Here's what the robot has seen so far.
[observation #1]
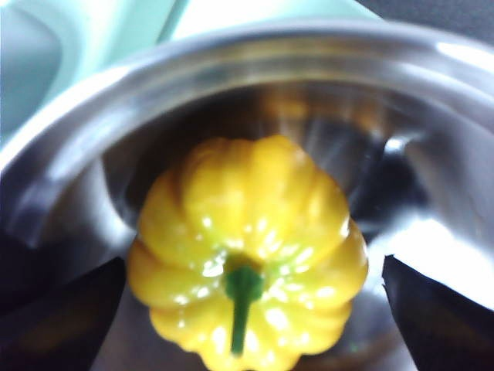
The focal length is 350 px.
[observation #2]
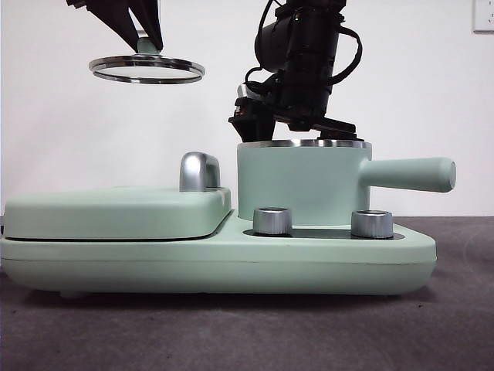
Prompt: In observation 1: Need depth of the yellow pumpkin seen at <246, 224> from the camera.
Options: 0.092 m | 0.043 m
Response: 0.092 m

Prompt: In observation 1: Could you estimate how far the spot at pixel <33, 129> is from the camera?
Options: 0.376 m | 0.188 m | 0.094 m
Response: 0.094 m

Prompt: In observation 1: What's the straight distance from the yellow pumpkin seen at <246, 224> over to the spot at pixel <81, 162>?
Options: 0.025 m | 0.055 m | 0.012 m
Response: 0.055 m

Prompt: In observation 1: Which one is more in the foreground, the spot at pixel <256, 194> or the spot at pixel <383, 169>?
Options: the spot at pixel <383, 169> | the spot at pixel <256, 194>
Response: the spot at pixel <256, 194>

